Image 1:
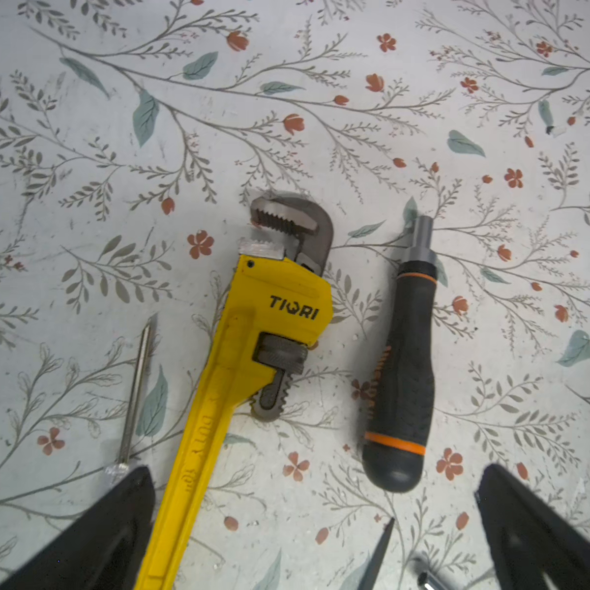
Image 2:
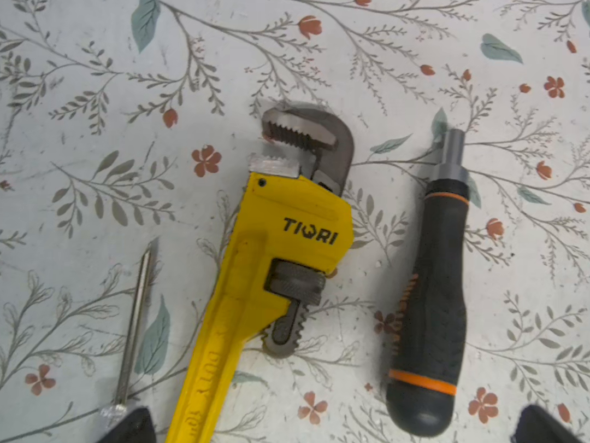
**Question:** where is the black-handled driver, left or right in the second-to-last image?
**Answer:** right

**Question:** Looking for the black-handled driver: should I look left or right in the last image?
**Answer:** right

